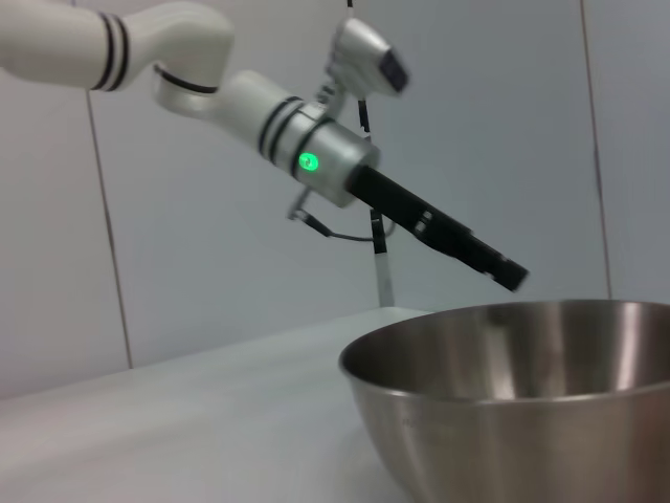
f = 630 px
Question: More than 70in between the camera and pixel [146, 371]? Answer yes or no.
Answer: no

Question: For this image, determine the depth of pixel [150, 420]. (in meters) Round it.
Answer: 0.61m

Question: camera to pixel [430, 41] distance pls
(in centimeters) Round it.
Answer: 86cm

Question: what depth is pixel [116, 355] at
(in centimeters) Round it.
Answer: 84cm

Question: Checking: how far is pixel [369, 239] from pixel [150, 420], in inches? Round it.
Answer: 20in

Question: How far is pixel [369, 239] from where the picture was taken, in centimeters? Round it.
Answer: 102cm

